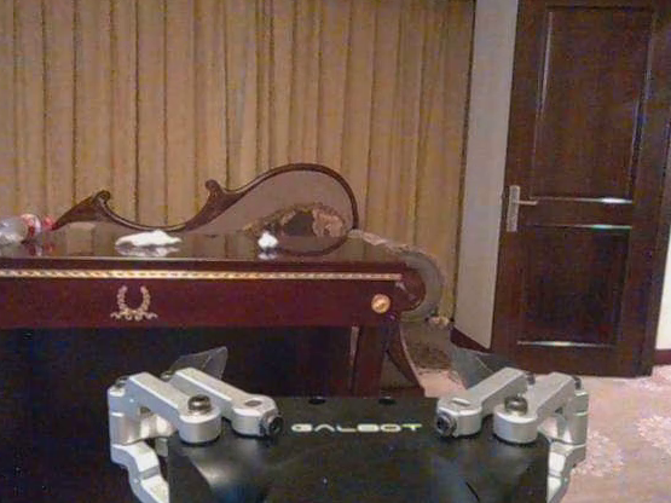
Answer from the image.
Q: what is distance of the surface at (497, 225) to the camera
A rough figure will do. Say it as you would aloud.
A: Two hundred fifty-eight centimetres
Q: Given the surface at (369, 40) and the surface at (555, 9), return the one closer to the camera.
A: The surface at (555, 9)
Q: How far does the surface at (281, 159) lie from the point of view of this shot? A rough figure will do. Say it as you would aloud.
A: Three hundred ten centimetres
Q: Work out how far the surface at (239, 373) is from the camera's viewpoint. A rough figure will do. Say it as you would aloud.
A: One hundred forty-seven centimetres
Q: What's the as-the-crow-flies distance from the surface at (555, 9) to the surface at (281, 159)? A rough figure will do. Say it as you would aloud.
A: One hundred seventy-three centimetres
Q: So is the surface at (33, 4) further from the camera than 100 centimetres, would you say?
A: Yes
